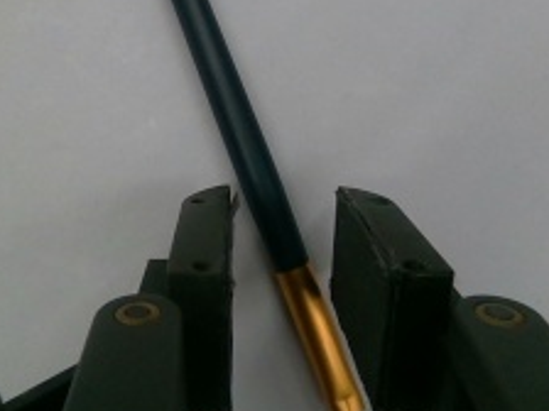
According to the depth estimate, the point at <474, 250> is 4.9 inches from the camera.
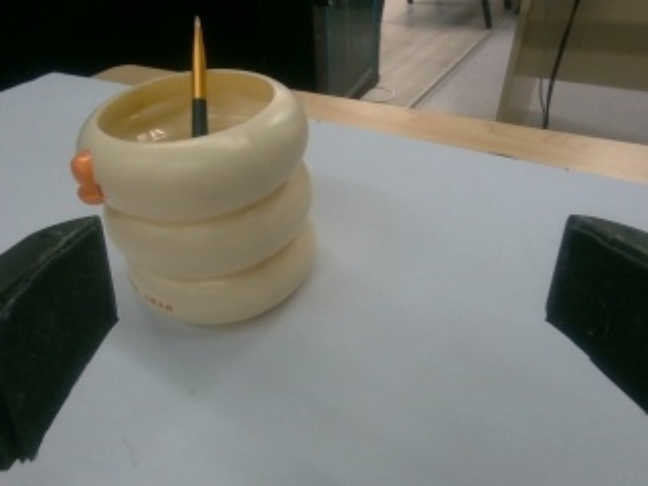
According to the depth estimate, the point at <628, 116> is 75.0 inches from the camera.
